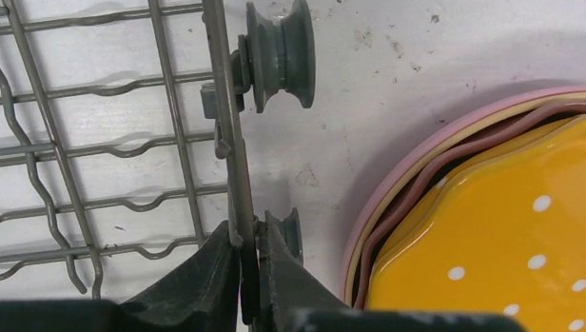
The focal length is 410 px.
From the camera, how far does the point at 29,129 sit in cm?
18.4

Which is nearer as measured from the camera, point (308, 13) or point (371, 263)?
point (308, 13)

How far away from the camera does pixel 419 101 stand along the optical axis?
0.208 meters

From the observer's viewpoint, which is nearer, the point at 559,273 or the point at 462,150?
the point at 462,150

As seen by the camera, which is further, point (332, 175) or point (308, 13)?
point (332, 175)

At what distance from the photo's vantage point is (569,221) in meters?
0.188

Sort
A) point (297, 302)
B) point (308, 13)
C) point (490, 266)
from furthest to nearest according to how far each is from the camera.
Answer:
1. point (490, 266)
2. point (308, 13)
3. point (297, 302)

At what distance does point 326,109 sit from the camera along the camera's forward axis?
203mm

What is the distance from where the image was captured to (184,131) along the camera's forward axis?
0.196 metres

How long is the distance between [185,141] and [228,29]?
56 millimetres

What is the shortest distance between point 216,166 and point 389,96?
0.300ft

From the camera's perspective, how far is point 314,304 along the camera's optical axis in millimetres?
75

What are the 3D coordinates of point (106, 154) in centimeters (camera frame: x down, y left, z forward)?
(-0.6, 9.1, 19.5)

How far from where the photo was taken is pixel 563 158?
173 millimetres

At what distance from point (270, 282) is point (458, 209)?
115 millimetres

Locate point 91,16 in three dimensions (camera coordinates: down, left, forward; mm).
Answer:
(-63, 85, 169)

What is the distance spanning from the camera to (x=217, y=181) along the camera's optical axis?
8.23 inches

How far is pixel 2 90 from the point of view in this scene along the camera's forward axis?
174mm

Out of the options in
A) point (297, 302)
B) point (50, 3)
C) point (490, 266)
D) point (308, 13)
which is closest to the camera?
point (297, 302)

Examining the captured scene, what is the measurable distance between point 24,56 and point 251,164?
11.2 cm

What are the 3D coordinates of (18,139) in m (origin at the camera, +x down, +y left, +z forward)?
(-0.012, 0.128, 0.182)

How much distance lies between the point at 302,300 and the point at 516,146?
12.0 cm

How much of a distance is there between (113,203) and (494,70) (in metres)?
0.200
